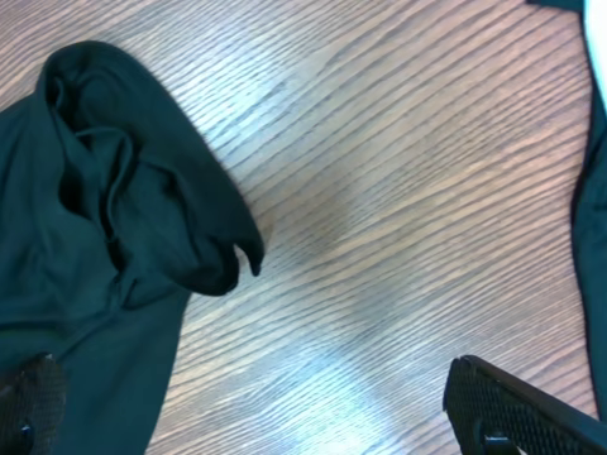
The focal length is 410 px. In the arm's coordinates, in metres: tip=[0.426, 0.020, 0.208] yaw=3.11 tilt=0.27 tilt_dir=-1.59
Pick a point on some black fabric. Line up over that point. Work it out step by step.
Black fabric: pixel (43, 250)
Spot straight below the gripper: (256, 235)
Gap right in the image ≈ -0.147 m
Gap up in the image ≈ -0.013 m
Image right, in the arm's axes = (cos(yaw), sin(yaw)) = (cos(3.11), sin(3.11)) = (-1.000, 0.032)
Image up, in the arm's axes = (-sin(yaw), cos(yaw)) = (-0.032, -1.000)
Move = gap right × image right + gap up × image up = -0.147 × (-1.000, 0.032) + (-0.013) × (-0.032, -1.000) = (0.147, 0.008) m
Goal = tip + move = (0.426, 0.020) + (0.147, 0.008) = (0.573, 0.028) m
Distance to move = √(0.147² + 0.008²) = 0.147 m
Lined up before moving (within 0.02 m)? 0.147 ≥ 0.02, so no
